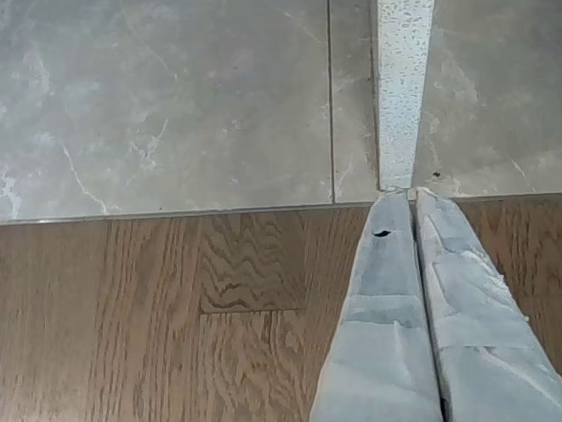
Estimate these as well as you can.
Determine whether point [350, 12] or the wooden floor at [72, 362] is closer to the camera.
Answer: the wooden floor at [72, 362]
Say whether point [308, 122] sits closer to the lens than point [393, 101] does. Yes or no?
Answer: no
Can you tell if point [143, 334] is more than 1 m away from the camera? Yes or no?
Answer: no
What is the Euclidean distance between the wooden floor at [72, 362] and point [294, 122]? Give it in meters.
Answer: 0.410 m
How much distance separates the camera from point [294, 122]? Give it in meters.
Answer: 0.772 m
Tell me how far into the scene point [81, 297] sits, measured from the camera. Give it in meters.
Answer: 0.722 m
